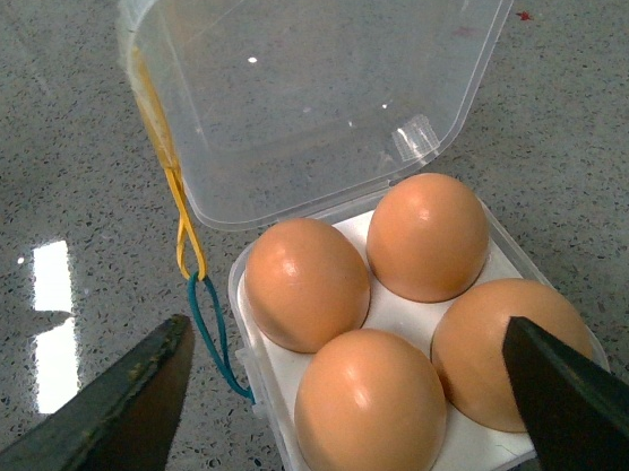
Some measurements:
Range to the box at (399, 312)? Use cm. 15.3 centimeters
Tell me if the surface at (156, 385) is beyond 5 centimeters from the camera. Yes
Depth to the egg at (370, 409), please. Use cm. 11.0 centimeters
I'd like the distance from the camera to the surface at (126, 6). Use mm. 89 millimeters
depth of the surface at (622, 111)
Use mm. 254 millimeters
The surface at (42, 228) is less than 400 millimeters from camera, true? Yes
